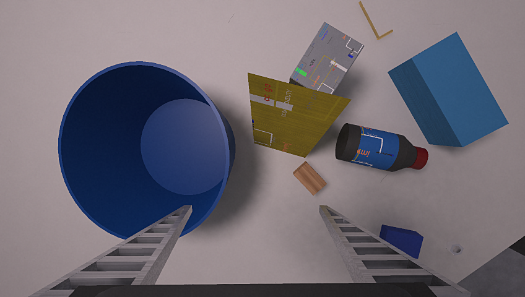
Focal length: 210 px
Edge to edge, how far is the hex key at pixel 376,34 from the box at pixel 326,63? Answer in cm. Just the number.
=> 6.7
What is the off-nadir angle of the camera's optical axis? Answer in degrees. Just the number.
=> 8
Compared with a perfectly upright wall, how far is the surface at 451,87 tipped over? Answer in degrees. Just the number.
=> 90
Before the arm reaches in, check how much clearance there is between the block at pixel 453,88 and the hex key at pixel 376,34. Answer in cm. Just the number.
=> 4.4
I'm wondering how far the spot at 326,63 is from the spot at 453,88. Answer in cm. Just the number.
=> 15.7
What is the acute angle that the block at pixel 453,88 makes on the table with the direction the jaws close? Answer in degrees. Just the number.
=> 58
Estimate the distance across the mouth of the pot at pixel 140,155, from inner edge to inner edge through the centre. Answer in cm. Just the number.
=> 19.1
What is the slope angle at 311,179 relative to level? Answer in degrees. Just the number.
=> 0
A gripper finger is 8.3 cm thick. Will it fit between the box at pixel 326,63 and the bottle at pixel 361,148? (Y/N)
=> N
